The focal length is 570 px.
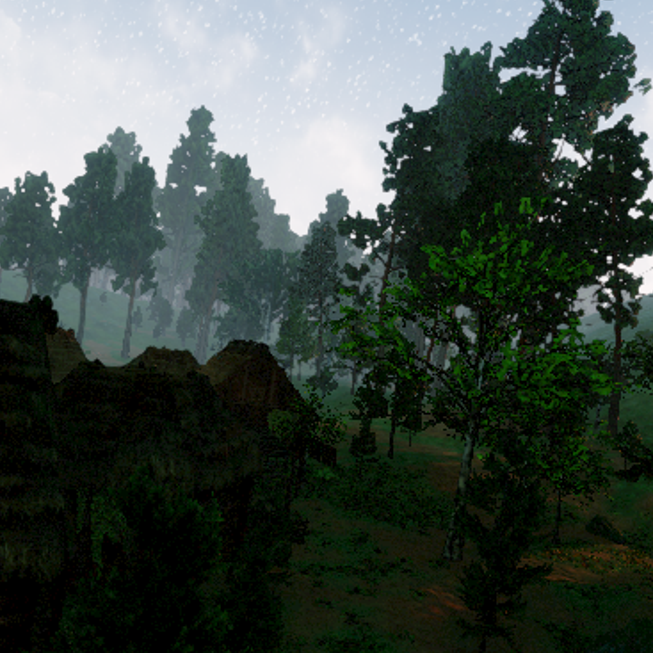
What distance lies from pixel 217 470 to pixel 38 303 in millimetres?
7348

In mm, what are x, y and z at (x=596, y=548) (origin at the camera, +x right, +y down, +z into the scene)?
(13001, 10785, 26850)

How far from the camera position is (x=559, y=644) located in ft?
55.2

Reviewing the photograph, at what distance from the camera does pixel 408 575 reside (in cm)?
2133

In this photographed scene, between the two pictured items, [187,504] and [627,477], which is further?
[627,477]

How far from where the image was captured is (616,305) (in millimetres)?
50542

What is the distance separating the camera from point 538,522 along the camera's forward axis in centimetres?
1746

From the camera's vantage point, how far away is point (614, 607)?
757 inches

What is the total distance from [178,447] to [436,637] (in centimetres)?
963

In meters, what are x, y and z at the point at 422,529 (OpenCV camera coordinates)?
(4.61, 9.85, 26.86)

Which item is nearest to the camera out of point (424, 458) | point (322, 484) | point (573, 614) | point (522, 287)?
point (573, 614)

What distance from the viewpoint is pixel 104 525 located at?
1591cm

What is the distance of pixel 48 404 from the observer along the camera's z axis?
40.0 feet

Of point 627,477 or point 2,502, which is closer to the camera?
point 2,502

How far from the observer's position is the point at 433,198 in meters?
69.0

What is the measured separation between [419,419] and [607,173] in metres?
33.8

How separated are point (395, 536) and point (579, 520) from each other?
38.7 ft

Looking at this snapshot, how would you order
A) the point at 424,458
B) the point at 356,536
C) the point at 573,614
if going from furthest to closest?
the point at 424,458
the point at 356,536
the point at 573,614

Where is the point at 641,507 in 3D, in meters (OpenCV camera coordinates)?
(18.63, 10.85, 33.22)

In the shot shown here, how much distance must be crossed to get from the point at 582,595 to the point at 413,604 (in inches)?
247

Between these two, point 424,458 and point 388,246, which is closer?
point 424,458

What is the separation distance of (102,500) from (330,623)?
25.2ft

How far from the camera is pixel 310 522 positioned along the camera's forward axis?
25.9 m
